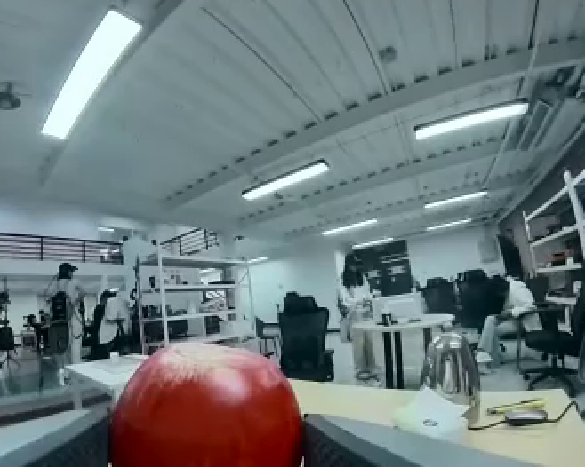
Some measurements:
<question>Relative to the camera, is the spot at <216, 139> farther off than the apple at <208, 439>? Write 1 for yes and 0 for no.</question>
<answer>1</answer>
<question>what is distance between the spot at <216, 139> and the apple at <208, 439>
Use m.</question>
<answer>about 3.09 metres</answer>
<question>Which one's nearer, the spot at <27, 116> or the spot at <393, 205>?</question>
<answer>the spot at <27, 116></answer>
